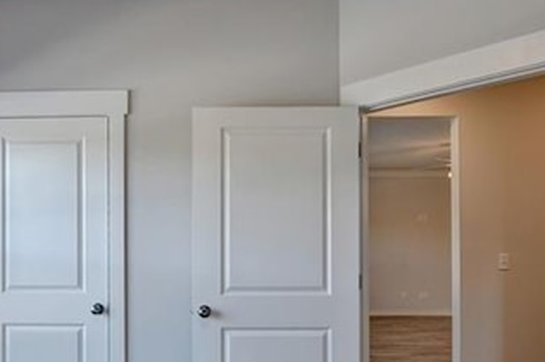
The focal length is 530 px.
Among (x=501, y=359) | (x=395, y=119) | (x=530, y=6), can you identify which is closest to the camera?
(x=530, y=6)

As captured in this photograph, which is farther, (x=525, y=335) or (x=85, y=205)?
(x=525, y=335)

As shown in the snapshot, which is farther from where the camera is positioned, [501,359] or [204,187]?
[501,359]

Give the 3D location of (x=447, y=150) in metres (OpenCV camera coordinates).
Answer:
(2.25, -0.35, 7.53)

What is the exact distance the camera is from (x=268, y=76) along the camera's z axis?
9.88 ft

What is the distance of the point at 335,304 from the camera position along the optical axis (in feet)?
9.04

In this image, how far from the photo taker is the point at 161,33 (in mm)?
2968

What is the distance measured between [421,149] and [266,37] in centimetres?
476

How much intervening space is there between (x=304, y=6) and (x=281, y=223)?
120cm

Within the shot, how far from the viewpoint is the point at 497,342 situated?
436 centimetres

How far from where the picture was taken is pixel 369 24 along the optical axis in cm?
298

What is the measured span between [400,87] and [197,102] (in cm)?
104

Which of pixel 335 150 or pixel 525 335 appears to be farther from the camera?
pixel 525 335

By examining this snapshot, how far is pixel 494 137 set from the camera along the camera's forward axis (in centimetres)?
457

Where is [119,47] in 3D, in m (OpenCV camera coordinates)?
(-0.86, -0.73, 2.93)

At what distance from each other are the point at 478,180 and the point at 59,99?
3.30m

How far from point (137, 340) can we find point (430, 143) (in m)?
5.20

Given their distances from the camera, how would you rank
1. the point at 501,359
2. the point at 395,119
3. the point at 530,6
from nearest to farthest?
the point at 530,6 → the point at 501,359 → the point at 395,119

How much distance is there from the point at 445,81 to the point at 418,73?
0.15m

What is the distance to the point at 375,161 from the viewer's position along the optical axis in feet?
26.9

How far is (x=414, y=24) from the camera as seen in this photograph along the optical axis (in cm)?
284

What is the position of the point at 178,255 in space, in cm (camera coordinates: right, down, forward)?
(-52, 41, 282)

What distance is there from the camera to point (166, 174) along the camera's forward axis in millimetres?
2868
